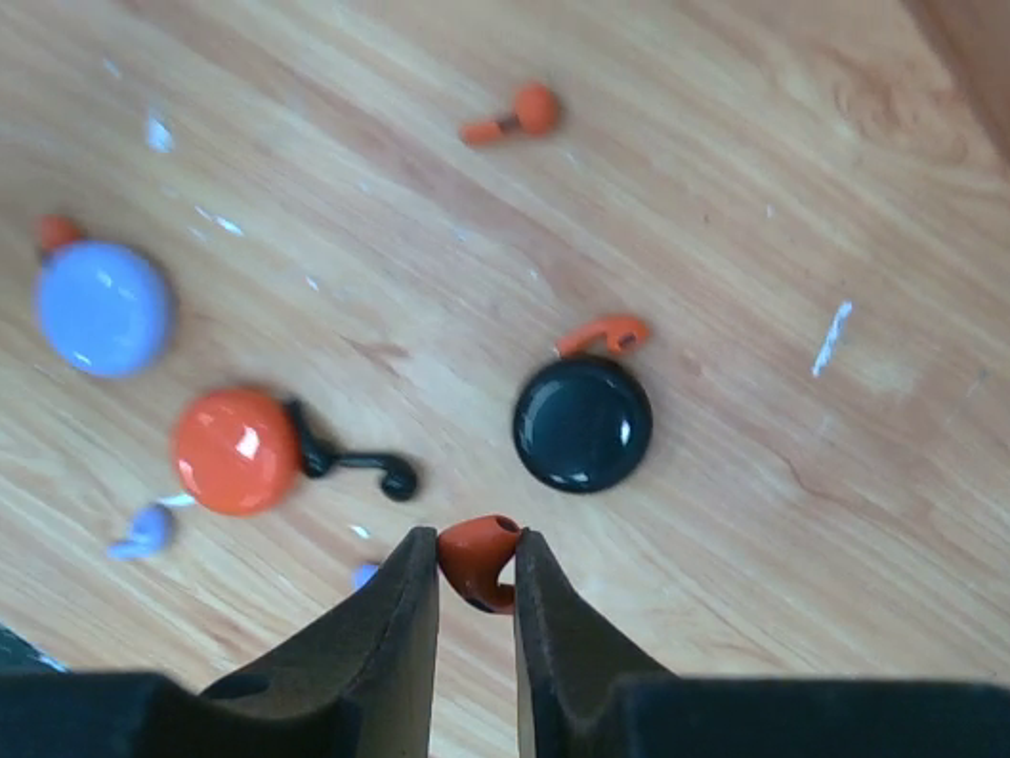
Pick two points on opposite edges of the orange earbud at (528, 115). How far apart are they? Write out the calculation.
Actual span ≈ 2.9 cm
Edge pixels: (484, 144), (554, 98)
Span in pixels = √((554 − 484)² + (144 − 98)²) = 84 px
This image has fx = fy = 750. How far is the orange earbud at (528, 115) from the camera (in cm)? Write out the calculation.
Distance from the camera = focal length × actual span / span in pixels = 750 × 2.9 / 84 = 25.9 cm
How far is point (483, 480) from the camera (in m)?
0.282
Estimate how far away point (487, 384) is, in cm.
27.4
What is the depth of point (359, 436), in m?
0.286
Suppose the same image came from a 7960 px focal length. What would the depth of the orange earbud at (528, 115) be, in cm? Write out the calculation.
Distance from the camera = focal length × actual span / span in pixels = 7960 × 2.9 / 84 = 274.8 cm
